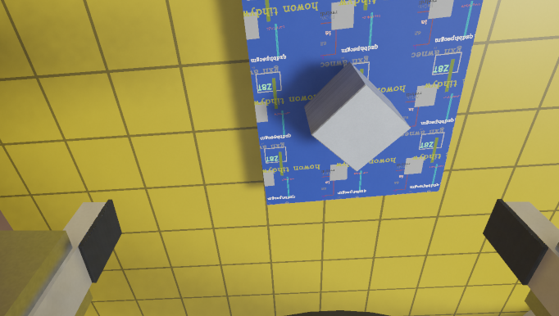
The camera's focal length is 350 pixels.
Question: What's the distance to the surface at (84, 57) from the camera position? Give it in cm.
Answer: 24.7 cm

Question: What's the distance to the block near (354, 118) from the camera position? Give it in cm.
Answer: 20.8 cm

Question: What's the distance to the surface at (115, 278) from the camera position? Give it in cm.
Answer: 37.7 cm

